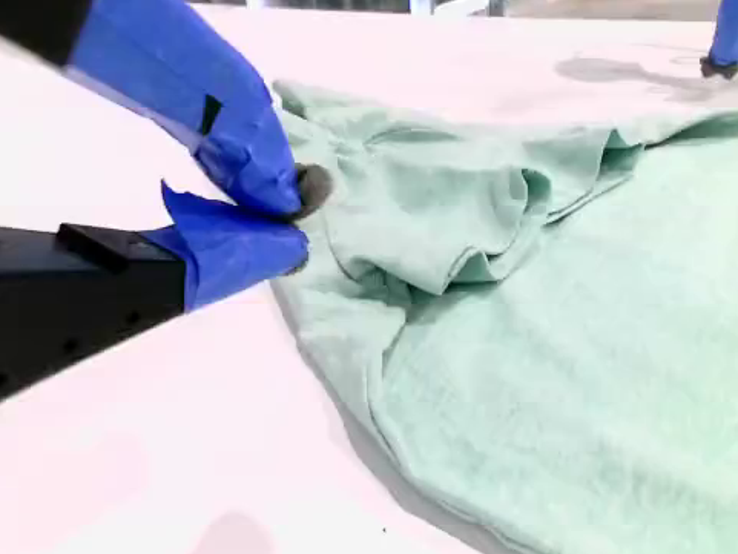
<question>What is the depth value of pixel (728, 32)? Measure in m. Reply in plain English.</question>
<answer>Somewhere near 0.262m.</answer>
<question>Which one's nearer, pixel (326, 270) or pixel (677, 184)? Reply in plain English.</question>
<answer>That's pixel (326, 270).</answer>
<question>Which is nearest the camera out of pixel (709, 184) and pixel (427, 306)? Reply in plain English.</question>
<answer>Pixel (427, 306) is closer.</answer>
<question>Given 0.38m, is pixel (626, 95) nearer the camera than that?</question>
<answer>yes</answer>
